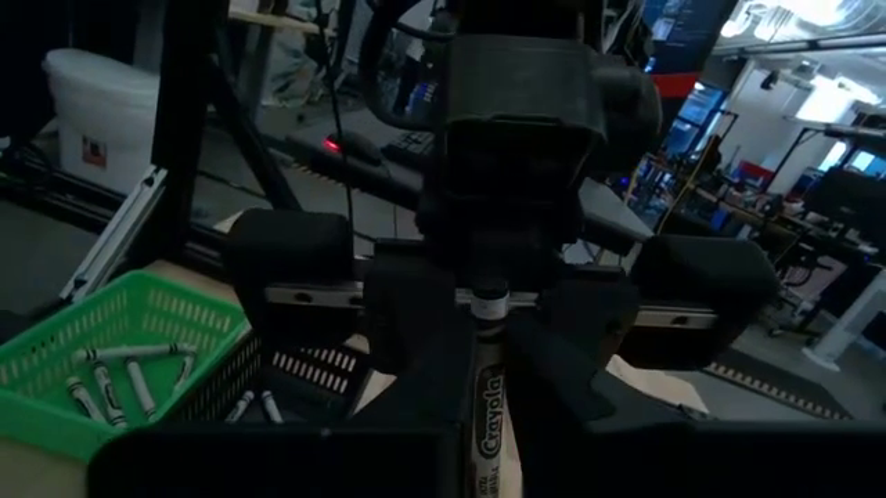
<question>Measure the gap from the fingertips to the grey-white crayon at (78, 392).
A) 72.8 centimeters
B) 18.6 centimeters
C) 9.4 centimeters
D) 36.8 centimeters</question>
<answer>D)</answer>
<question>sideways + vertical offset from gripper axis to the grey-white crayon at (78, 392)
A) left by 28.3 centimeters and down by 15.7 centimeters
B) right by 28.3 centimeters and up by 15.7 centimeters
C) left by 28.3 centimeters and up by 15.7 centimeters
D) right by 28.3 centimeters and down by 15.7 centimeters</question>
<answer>A)</answer>
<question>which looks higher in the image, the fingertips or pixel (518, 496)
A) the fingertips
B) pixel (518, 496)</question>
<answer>A)</answer>
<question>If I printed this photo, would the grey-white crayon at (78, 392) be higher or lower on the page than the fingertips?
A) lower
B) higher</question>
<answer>A)</answer>
